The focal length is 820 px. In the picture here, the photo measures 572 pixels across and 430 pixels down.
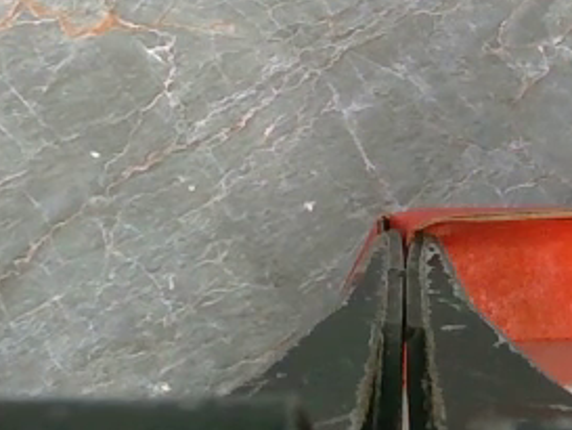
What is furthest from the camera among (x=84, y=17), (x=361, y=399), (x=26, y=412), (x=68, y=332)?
(x=84, y=17)

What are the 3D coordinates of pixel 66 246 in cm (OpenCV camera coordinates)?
(-5.8, 0.8, 23.6)

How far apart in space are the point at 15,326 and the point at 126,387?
33 millimetres

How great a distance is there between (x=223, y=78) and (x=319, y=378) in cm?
18.3

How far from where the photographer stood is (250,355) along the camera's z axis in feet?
0.74

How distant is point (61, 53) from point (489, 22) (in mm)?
139

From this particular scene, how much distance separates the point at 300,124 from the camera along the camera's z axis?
25.4 cm

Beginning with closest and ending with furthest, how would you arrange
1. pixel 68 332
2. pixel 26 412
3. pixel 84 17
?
pixel 26 412 < pixel 68 332 < pixel 84 17

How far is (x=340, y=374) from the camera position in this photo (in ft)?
0.29

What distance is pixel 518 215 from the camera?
15.7 cm

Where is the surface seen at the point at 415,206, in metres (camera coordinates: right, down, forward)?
(0.039, -0.003, 0.245)

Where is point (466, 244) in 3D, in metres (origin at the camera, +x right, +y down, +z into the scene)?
(0.034, 0.006, 0.154)

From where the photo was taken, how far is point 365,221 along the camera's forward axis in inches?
9.56

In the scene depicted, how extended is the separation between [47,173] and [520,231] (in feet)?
0.47

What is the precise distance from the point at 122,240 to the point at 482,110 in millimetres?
117

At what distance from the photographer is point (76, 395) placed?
22.1cm

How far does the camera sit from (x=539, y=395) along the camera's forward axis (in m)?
0.08

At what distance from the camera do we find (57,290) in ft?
0.76

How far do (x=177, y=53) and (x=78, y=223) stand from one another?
0.202ft

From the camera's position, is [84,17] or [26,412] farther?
[84,17]

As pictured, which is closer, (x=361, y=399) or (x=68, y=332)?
(x=361, y=399)

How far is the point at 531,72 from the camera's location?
10.51 inches
